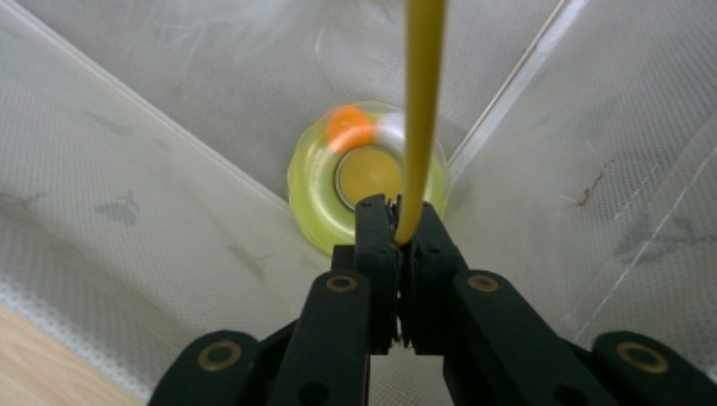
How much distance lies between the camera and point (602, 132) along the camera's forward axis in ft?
0.407

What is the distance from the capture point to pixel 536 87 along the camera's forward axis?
0.722ft

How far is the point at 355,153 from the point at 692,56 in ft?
0.434

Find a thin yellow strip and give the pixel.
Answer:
[421,102]

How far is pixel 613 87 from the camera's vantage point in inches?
5.33

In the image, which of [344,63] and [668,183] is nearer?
[668,183]

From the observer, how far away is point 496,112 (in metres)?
0.236

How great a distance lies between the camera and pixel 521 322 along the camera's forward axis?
6.1 centimetres

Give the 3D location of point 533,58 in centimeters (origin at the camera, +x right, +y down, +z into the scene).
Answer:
(11.2, -9.2, 23.2)

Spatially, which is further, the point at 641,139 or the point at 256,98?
the point at 256,98

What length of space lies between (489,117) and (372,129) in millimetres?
90

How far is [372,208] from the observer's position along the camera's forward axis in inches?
4.47

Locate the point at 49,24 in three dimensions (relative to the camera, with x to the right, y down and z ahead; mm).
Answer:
(-205, -118, 243)

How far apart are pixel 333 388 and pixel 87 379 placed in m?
0.311

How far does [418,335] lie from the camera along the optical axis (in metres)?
0.082

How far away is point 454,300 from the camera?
0.072 metres

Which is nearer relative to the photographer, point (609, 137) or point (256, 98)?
point (609, 137)

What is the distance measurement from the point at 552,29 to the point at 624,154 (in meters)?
0.163
